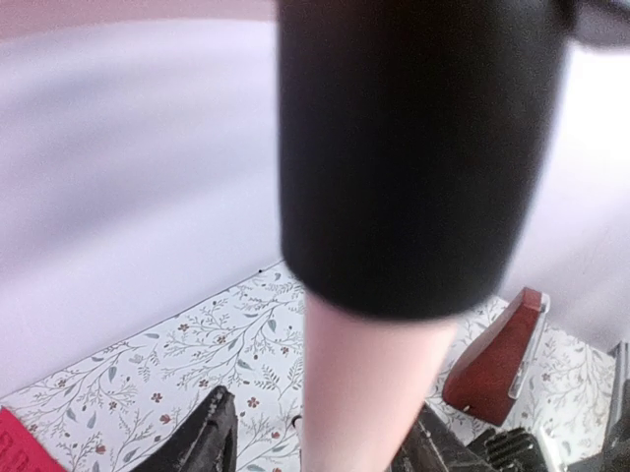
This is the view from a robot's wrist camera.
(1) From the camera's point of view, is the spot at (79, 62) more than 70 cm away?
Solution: No.
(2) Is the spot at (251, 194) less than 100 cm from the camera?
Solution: Yes.
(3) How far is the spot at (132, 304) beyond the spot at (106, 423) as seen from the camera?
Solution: 14.2 cm.
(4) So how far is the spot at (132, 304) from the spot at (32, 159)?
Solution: 28.6 cm.
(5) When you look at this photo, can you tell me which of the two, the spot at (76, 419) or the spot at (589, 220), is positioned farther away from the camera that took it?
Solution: The spot at (589, 220).
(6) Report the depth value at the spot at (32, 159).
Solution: 30.8 cm.
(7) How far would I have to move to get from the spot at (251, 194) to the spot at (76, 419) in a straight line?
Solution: 48.6 cm.
